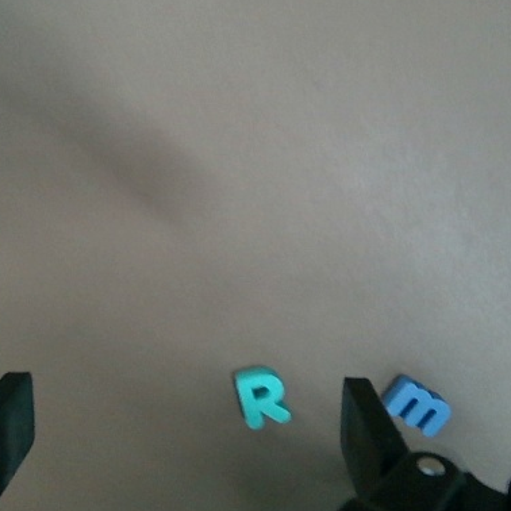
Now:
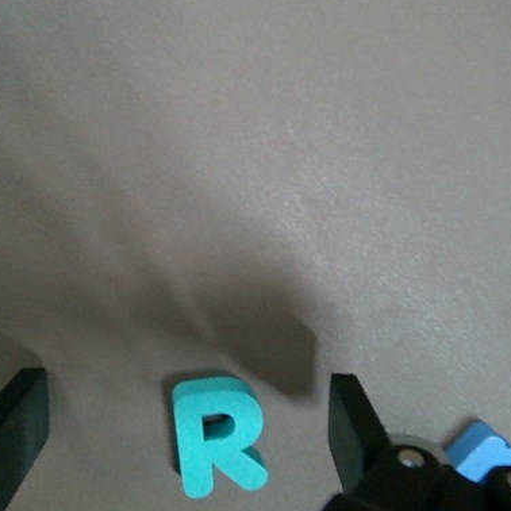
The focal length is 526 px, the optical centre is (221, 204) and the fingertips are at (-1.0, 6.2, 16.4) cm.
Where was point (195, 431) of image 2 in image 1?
[249, 396]
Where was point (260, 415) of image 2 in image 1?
[282, 386]
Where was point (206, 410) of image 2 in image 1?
[253, 385]
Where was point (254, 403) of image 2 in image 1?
[278, 381]
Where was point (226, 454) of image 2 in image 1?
[267, 406]
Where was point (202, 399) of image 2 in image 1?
[250, 380]
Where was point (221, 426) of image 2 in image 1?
[263, 393]
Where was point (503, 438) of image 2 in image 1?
[430, 391]
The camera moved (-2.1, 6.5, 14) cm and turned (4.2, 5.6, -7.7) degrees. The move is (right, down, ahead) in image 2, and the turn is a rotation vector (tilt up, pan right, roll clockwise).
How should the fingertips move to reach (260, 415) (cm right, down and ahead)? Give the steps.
Same point in image 1: (282, 386)
Lens distortion: small
Corrected for the turn = (282, 386) rotated by (-4.2, -5.6, 7.7) degrees = (203, 433)
Disparity in x = 203 - 260 = -57 px
Pixels from centre = 203 - 221 = -18 px
Depth = (focal length * move right - pixels from centre * move ahead) / disparity = (526 * (-2.1) - (-18) * 14) / (-57) = (-1104.6 - (-252)) / (-57) = -852.6 / (-57) = 15.0 cm
Right of the camera = (x - centre x) * depth / focal length = (260 - 221) * 15.0 / 526 = 1.1 cm
Down from the camera = (y - centre y) * depth / focal length = (415 - 204) * 15.0 / 526 = 6.0 cm
Offset = (right, down, depth) - fingertips = (1.1, 6.0, 15.0) - (-1.0, 6.2, 16.4) = (2.1, -0.2, -1.4) cm
Between the fingers? maybe
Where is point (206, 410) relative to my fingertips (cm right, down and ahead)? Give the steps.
Same point in image 1: (253, 385)
Lens distortion: small
Corrected for the turn = (253, 385) rotated by (-4.2, -5.6, 7.7) degrees = (174, 429)
Disparity in x = 174 - 206 = -32 px
Pixels from centre = 174 - 221 = -47 px
Depth = (focal length * move right - pixels from centre * move ahead) / disparity = (526 * (-2.1) - (-47) * 14) / (-32) = (-1104.6 - (-658)) / (-32) = -446.6 / (-32) = 14.0 cm
Right of the camera = (x - centre x) * depth / focal length = (206 - 221) * 14.0 / 526 = -0.4 cm
Down from the camera = (y - centre y) * depth / focal length = (410 - 204) * 14.0 / 526 = 5.5 cm
Offset = (right, down, depth) - fingertips = (-0.4, 5.5, 14.0) - (-1.0, 6.2, 16.4) = (0.6, -0.7, -2.4) cm
Between the fingers? maybe
